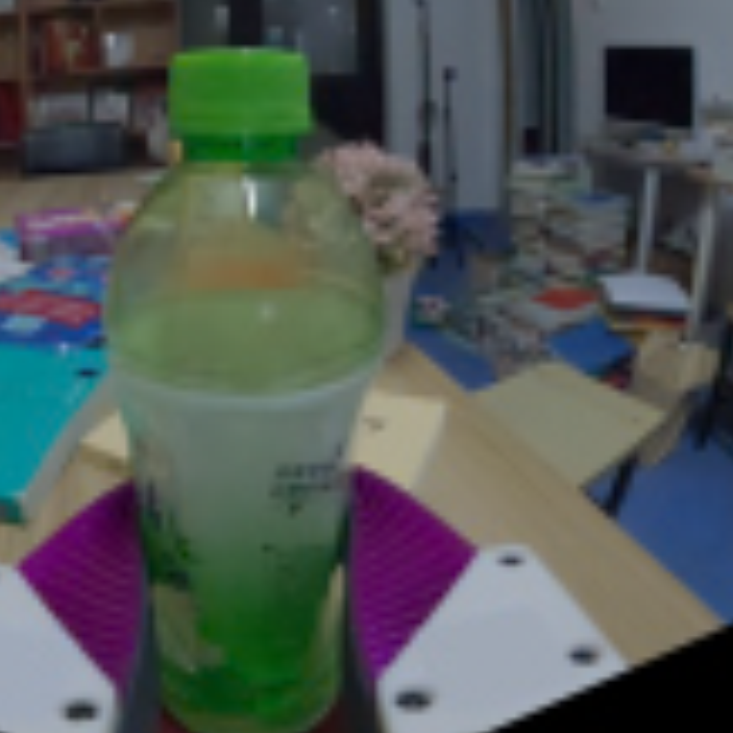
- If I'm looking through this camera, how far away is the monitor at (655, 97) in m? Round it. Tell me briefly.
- The camera is separated from the monitor at (655, 97) by 2.1 meters.
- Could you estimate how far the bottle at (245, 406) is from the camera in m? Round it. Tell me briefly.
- Measured from the camera, the bottle at (245, 406) is 0.1 meters away.
